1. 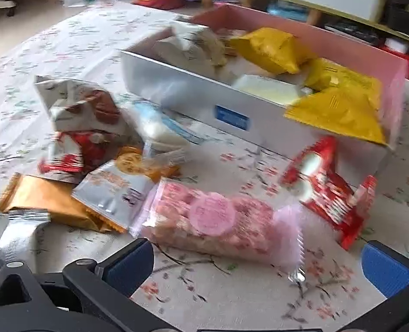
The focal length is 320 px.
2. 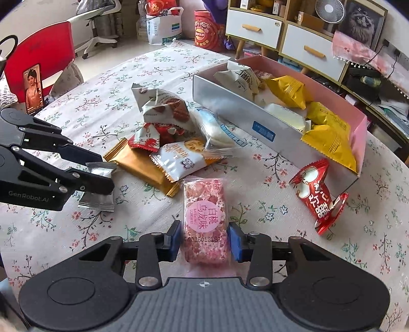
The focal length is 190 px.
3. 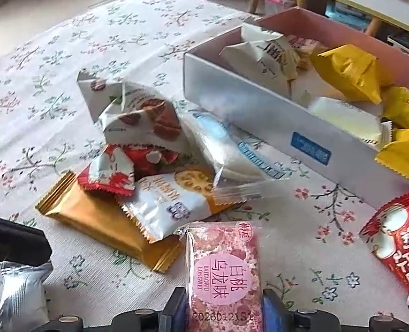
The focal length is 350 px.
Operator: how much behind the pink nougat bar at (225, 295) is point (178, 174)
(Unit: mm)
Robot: 102
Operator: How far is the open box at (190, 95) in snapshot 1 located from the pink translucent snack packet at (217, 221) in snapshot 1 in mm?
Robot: 130
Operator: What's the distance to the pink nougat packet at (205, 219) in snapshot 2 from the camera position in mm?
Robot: 134
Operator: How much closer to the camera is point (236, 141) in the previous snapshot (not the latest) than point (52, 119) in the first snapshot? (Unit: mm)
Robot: 37
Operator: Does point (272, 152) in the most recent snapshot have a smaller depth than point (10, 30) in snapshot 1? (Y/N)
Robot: Y
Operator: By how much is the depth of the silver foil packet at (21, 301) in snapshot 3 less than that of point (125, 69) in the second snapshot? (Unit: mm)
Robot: 211
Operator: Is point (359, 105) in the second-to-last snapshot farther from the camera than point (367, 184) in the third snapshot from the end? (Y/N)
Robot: Y
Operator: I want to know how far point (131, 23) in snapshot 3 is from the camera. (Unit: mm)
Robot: 451
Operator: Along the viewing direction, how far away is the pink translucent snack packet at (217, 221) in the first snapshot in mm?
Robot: 182
